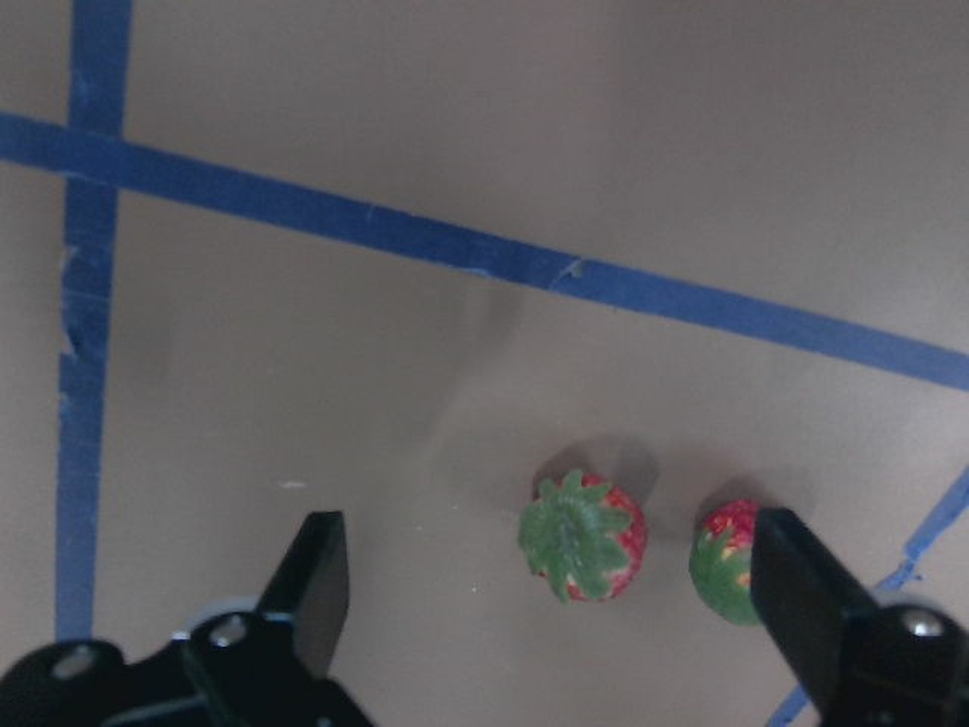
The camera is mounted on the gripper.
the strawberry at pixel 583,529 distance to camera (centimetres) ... 17
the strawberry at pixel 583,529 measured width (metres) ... 0.03
